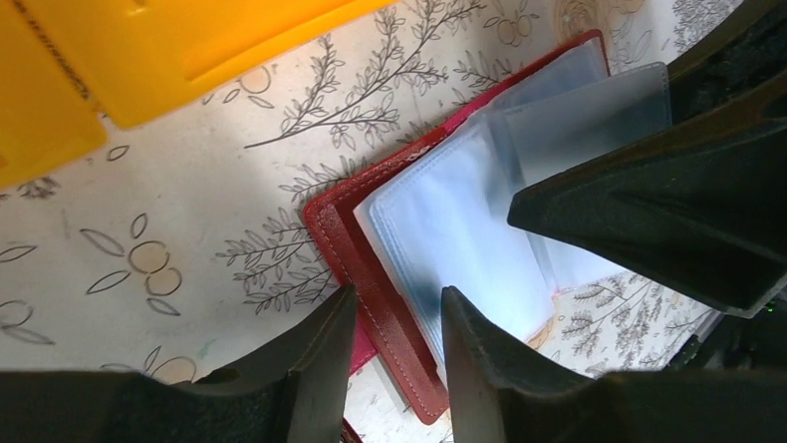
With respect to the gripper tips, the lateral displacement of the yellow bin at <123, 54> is 1.8 in to the left.
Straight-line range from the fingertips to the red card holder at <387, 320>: 0.6 in.
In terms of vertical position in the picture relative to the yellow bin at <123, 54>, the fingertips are further down.
